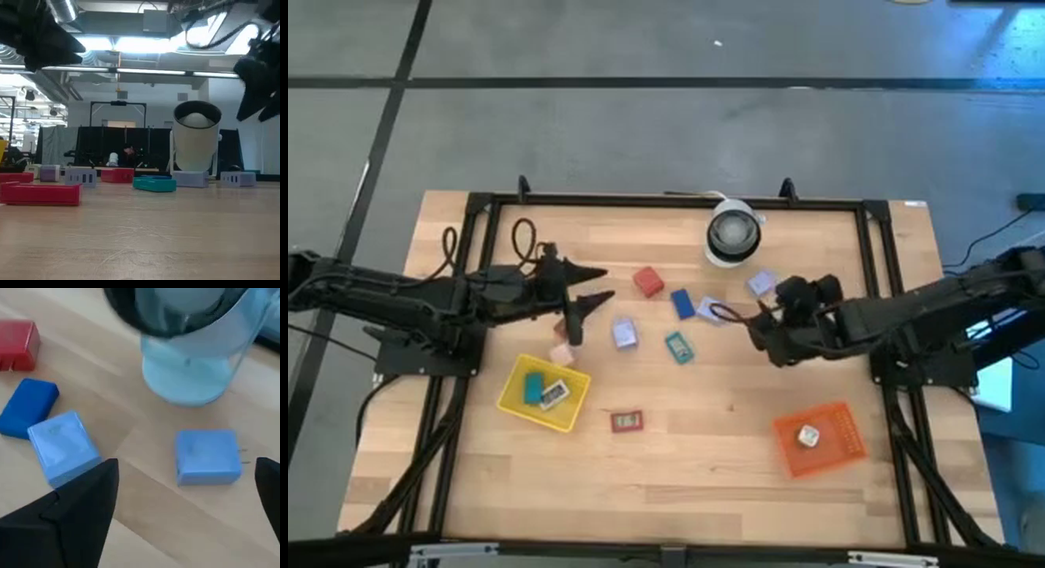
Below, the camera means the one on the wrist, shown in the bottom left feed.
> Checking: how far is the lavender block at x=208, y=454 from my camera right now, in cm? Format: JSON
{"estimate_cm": 22.2}
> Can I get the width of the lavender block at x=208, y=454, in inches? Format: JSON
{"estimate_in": 2.2}
